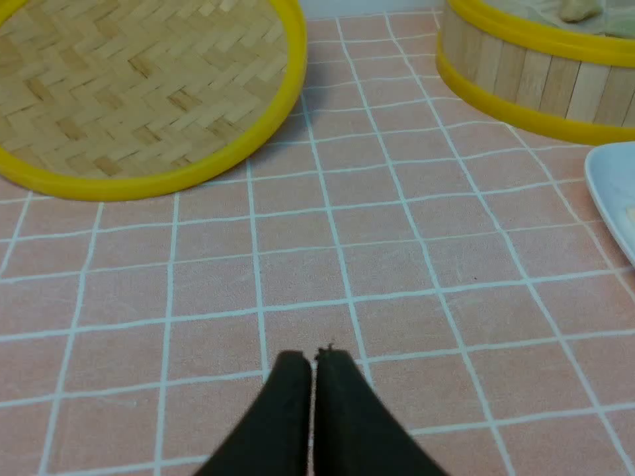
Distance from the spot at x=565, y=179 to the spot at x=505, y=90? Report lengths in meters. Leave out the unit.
0.084

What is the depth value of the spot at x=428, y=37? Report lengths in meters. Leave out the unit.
0.558

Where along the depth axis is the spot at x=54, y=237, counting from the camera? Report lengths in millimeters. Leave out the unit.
359

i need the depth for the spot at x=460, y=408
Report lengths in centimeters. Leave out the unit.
26.9

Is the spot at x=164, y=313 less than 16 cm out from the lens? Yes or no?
no

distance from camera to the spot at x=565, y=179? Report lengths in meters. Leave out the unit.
0.393

